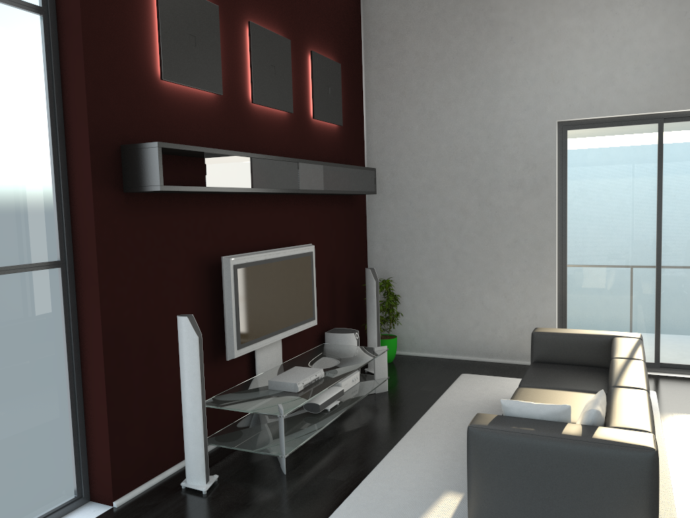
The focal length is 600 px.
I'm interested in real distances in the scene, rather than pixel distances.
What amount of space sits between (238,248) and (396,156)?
2.94 meters

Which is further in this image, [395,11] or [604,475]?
[395,11]

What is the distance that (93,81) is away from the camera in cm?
361

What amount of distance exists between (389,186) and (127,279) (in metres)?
4.08

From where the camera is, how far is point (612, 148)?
6.32 m

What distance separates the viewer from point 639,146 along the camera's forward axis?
6217 mm

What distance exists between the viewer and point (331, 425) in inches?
200

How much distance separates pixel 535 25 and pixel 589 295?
9.80 ft

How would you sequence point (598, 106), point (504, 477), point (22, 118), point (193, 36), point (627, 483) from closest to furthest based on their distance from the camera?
1. point (627, 483)
2. point (504, 477)
3. point (22, 118)
4. point (193, 36)
5. point (598, 106)

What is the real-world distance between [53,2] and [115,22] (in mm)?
356

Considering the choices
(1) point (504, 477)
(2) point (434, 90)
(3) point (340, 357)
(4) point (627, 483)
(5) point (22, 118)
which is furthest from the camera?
(2) point (434, 90)

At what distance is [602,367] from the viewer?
5210 millimetres

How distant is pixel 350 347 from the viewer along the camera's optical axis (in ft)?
19.9

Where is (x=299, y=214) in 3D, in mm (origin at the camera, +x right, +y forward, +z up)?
(-451, 5923, 444)

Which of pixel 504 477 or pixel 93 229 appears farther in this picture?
pixel 93 229

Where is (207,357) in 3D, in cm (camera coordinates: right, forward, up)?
(-107, 463, -76)

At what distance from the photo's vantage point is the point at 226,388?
15.9ft

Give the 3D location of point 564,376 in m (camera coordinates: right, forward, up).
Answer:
(1.82, 4.96, -0.97)

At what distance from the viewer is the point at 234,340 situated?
4.63 meters

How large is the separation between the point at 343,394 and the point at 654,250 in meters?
3.62

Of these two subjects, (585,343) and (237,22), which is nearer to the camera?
(237,22)

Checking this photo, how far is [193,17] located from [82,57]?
1.09 meters

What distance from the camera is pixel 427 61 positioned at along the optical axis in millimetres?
6966
